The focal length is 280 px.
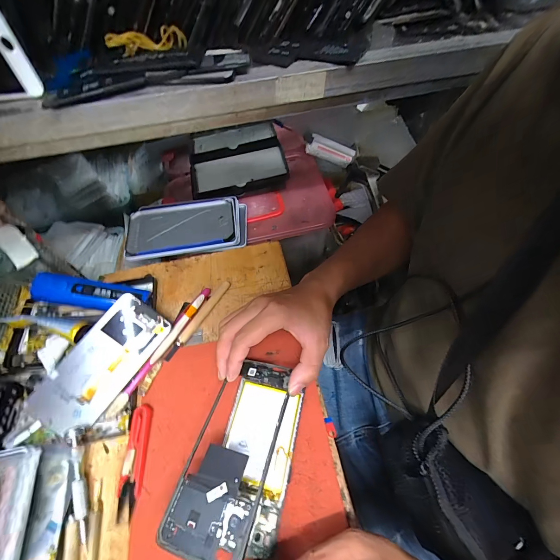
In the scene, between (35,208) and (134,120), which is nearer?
(134,120)

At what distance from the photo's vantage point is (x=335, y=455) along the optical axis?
0.299 meters

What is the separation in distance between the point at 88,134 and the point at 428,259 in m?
0.374

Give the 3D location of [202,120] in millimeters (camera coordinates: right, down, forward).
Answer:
(-78, -160, 285)

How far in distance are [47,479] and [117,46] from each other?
423mm

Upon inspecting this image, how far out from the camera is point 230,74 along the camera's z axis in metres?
0.259

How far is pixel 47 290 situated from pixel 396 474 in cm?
46.4

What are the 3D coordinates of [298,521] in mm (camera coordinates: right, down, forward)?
(17, 227, 266)

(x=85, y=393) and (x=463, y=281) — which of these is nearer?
(x=463, y=281)

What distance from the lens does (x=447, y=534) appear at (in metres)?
0.269

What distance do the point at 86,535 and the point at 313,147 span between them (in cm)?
63.4

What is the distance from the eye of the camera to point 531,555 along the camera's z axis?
27.4 cm

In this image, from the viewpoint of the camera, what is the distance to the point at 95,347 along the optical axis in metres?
0.334

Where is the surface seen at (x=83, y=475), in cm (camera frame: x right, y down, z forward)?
(-19.8, 19.7, 28.6)

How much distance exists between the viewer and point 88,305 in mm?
361

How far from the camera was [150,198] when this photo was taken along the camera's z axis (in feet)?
2.129

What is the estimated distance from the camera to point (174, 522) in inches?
9.23

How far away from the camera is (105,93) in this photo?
9.69 inches

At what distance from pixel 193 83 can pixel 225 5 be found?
3.22 inches

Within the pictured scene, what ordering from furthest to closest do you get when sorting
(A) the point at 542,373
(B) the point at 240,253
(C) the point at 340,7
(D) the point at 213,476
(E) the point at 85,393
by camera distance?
(B) the point at 240,253 > (E) the point at 85,393 > (C) the point at 340,7 > (D) the point at 213,476 > (A) the point at 542,373

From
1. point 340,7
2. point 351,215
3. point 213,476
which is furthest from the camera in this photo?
point 351,215

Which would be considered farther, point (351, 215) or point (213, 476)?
point (351, 215)

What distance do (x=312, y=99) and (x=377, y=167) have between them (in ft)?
1.137
